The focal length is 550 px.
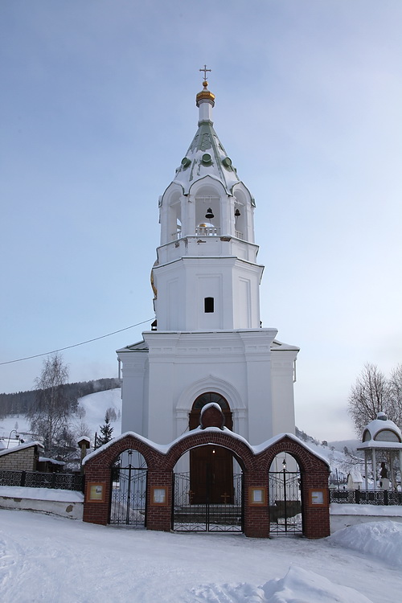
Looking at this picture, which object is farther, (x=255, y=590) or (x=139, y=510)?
(x=139, y=510)

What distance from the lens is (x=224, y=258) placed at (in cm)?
2066

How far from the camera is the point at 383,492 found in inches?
598

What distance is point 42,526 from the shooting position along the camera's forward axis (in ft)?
39.2

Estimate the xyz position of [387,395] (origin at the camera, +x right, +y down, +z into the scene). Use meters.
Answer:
(12.14, 6.11, 35.56)

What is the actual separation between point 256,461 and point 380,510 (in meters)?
3.56

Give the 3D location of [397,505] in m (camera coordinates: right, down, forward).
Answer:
(5.46, 5.66, 15.12)

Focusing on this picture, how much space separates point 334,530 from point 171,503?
4299mm

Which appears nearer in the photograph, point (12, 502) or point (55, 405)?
point (12, 502)

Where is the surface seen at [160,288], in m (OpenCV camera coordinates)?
(-1.62, -0.53, 21.70)

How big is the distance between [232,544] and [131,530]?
9.13 ft

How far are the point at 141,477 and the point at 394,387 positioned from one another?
22.5 meters

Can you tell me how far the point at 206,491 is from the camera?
59.4 ft

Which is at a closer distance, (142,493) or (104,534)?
(104,534)

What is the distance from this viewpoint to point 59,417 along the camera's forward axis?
41.8m

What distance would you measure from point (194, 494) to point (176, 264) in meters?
8.43

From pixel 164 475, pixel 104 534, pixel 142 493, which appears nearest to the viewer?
pixel 104 534

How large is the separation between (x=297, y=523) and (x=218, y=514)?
2.40 meters

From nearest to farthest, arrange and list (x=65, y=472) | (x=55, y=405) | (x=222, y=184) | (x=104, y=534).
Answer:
1. (x=104, y=534)
2. (x=222, y=184)
3. (x=65, y=472)
4. (x=55, y=405)

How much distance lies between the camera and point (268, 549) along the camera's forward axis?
12.1 meters

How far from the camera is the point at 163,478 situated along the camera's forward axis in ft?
47.3

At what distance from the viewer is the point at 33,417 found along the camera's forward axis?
2110 inches

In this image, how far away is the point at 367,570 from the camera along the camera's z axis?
1047 cm
